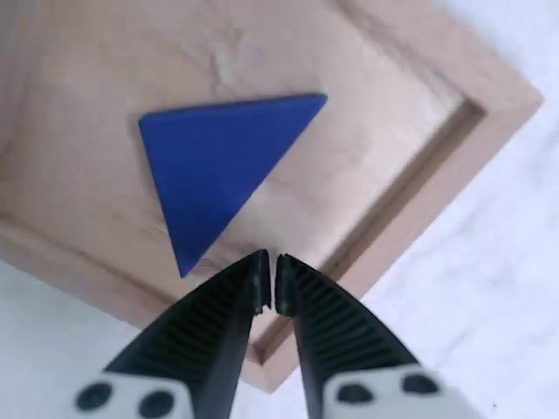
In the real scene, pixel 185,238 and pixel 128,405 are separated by 6.4cm, point to point.
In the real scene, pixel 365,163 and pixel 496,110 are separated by 3.7cm, point to point.
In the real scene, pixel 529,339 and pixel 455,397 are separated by 10.7cm, point to point.
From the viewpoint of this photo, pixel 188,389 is 7.9cm away.
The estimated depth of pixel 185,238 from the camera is 13.0cm.
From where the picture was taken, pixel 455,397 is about 7.2cm away.
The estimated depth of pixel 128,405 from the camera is 7.2cm.
